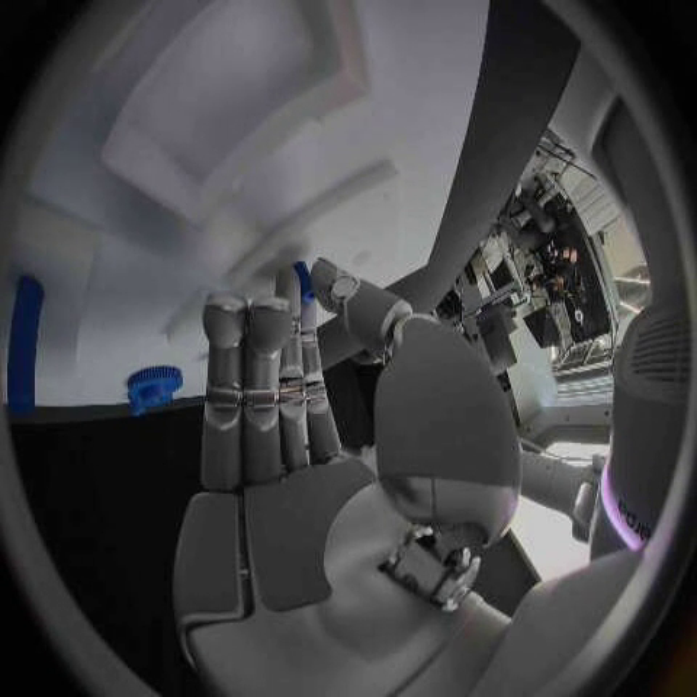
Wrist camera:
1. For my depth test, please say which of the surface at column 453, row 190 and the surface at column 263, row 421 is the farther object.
surface at column 453, row 190
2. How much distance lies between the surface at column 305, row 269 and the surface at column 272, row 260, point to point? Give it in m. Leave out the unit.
0.022
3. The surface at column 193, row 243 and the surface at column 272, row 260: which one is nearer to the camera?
surface at column 193, row 243
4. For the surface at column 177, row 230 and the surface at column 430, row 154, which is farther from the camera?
surface at column 430, row 154
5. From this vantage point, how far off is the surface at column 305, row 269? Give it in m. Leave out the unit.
0.119
